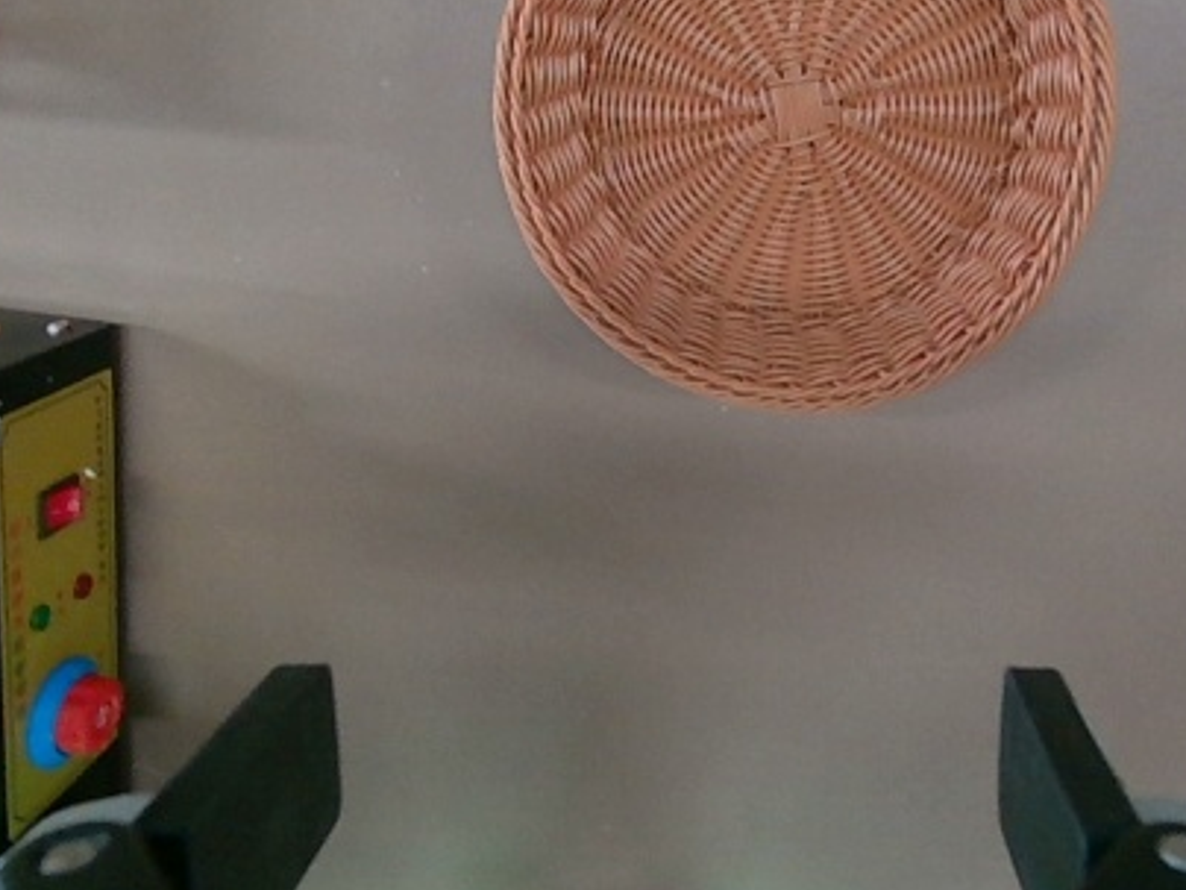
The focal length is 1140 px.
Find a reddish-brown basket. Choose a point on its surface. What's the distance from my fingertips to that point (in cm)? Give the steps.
Where the fingertips would meet: pixel (678, 685), depth ≈ 16.3 cm
Reddish-brown basket: pixel (802, 101), depth ≈ 57.9 cm
Ahead = object depth − fingertip depth = 57.9 − 16.3 = 41.6 cm
Right of the fingertips ≈ 3.3 cm
Down from the fingertips ≈ -16.4 cm
Distance = √(ahead² + right² + down²) = √(41.6² + 3.3² + (-16.4)²) = 44.8 cm
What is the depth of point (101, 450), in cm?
62.3
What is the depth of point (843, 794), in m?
0.682
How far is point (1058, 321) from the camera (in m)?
0.611
